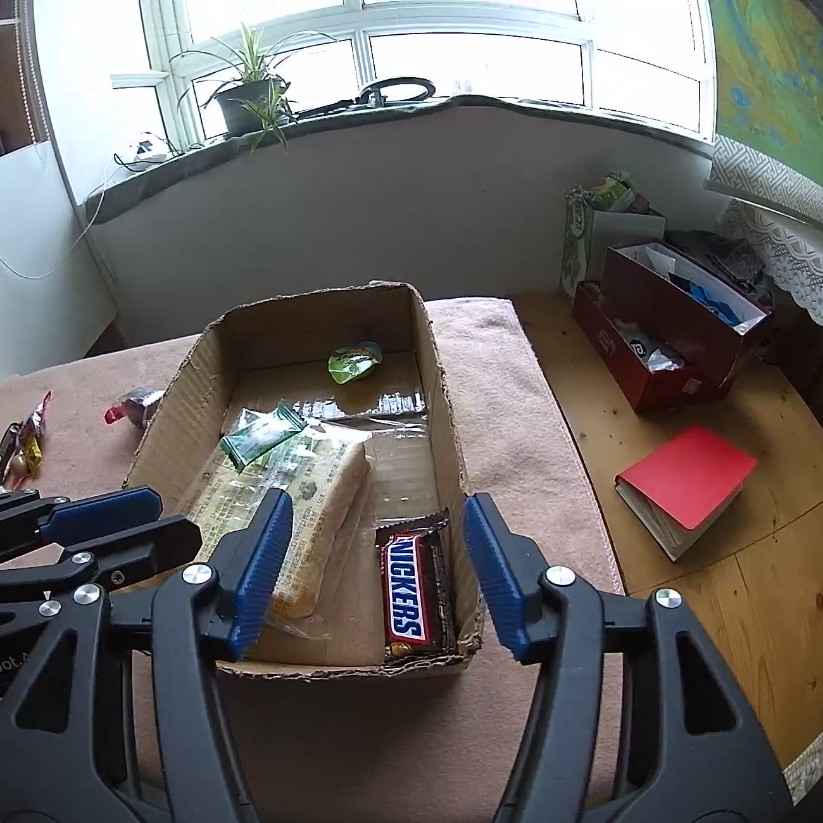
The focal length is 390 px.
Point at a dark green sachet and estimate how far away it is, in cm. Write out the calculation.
Pixel: (262, 434)
Edge pixels: (224, 452), (293, 407)
Span in the image = √((293 - 224)² + (452 - 407)²) = 82 px
Actual span ≈ 4.6 cm
Distance = focal length · actual span / span in the image = 390 · 4.6 / 82 = 21.9 cm
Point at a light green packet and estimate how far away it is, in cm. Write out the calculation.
Pixel: (353, 361)
Edge pixels: (328, 371), (381, 351)
Span in the image = √((381 - 328)² + (371 - 351)²) = 57 px
Actual span ≈ 4.3 cm
Distance = focal length · actual span / span in the image = 390 · 4.3 / 57 = 29.4 cm
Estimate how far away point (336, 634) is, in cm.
16.1
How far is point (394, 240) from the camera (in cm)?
75.7
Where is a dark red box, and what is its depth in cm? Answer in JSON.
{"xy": [670, 335], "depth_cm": 51.4}
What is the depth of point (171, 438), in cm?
22.4
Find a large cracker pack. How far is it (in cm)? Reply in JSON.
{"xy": [322, 499], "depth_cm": 18.8}
